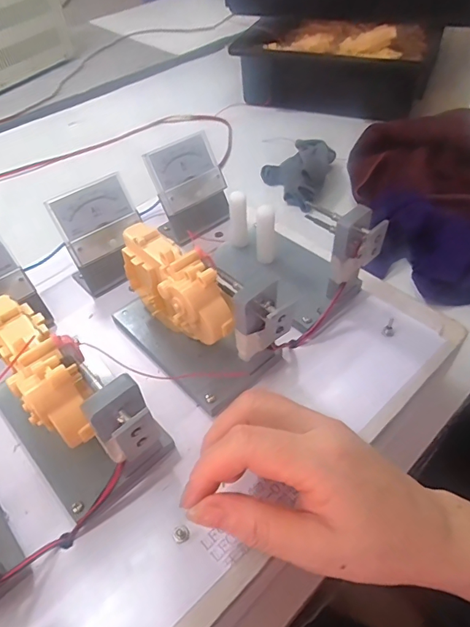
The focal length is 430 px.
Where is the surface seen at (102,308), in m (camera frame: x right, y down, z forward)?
(-0.109, -0.004, 0.357)

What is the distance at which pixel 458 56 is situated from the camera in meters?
0.74

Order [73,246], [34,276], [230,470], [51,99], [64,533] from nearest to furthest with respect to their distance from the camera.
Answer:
[230,470] < [64,533] < [73,246] < [34,276] < [51,99]

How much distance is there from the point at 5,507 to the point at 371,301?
0.29m

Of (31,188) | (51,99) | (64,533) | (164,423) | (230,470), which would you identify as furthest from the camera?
(51,99)

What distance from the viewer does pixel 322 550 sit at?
20.0 cm

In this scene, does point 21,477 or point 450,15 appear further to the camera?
point 450,15

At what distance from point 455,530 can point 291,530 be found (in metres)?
0.09

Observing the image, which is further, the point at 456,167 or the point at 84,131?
the point at 84,131

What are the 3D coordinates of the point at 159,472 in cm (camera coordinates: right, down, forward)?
(-4.6, 9.7, 26.5)

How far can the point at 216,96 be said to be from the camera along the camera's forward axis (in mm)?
770

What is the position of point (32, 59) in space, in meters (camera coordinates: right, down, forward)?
(-0.407, -0.511, 0.871)

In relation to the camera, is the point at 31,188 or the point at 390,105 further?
the point at 390,105

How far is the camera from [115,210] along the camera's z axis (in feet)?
1.18

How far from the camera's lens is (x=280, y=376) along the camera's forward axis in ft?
1.01

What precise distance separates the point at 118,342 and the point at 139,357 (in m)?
0.02

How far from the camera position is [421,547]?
7.96 inches

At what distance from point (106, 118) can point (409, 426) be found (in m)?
0.70

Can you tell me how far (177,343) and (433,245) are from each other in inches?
12.21

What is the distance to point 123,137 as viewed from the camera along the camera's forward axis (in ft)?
2.36

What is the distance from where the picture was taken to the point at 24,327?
248 mm

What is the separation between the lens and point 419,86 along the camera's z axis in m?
0.70

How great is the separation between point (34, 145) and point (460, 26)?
729 millimetres
